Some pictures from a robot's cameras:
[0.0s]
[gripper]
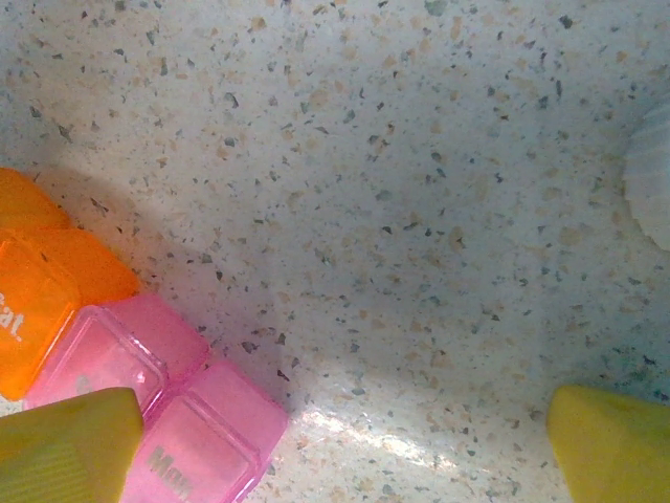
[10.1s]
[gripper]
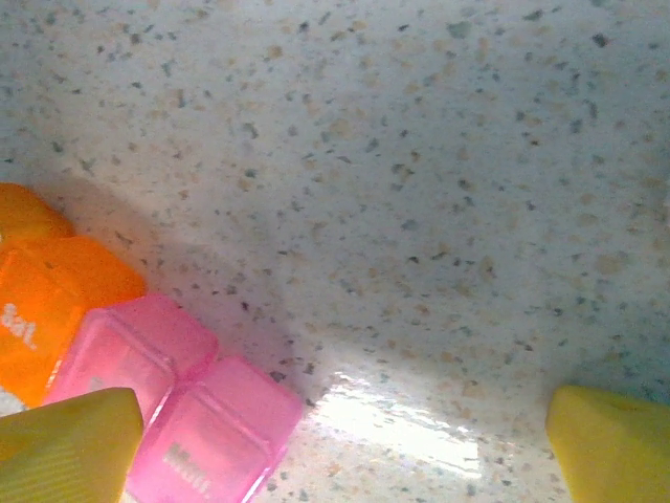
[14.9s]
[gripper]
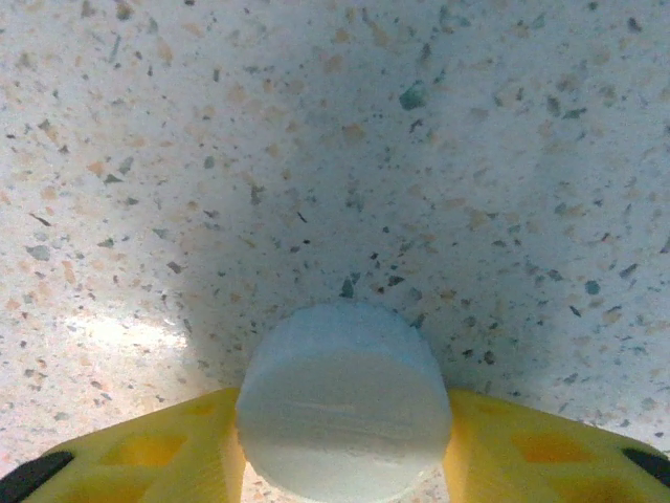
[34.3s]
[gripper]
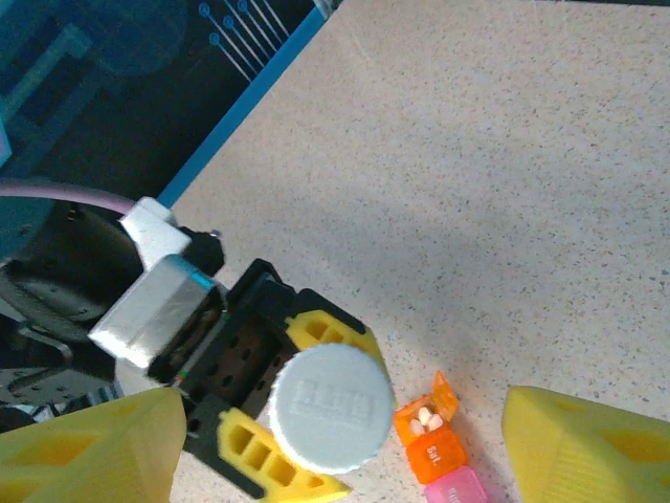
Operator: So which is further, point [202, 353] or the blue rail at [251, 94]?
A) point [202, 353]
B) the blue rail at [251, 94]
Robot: B)
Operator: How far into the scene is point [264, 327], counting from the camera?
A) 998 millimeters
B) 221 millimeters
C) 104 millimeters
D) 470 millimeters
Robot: B)
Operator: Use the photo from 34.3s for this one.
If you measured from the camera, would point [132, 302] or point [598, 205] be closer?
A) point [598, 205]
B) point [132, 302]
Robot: B)
